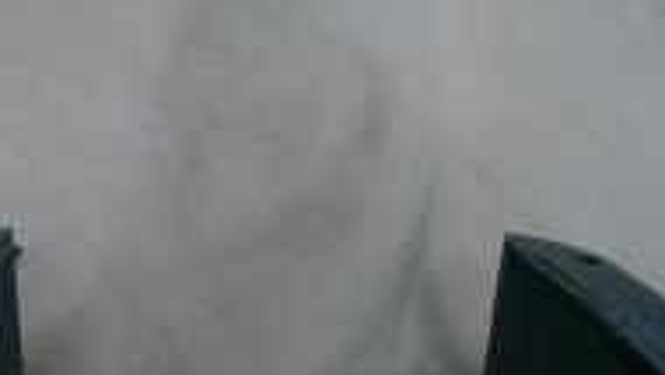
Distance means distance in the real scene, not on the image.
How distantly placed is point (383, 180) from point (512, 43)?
0.046 metres

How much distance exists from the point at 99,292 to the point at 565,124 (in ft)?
0.278

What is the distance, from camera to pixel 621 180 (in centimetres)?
13.5

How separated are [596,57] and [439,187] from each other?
0.162 ft

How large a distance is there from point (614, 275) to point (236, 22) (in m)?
0.079

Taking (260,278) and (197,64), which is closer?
(260,278)

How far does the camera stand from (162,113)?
0.123 metres

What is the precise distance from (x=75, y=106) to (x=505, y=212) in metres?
0.071

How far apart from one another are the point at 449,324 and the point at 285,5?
69mm

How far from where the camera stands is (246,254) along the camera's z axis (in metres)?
0.108

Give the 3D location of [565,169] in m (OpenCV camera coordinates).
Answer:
(0.037, -0.003, 0.134)

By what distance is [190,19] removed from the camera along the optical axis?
0.139 m

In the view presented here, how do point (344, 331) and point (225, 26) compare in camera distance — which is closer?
point (344, 331)

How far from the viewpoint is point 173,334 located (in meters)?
0.098

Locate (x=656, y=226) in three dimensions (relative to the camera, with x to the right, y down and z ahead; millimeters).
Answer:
(49, 6, 130)

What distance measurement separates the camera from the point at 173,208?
11.1 cm

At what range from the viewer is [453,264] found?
0.116m

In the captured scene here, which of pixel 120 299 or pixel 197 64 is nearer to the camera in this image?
pixel 120 299

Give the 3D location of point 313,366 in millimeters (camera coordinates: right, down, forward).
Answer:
(-3, 23, 99)

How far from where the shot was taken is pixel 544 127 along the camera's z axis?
5.46 inches

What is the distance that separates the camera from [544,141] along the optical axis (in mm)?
136
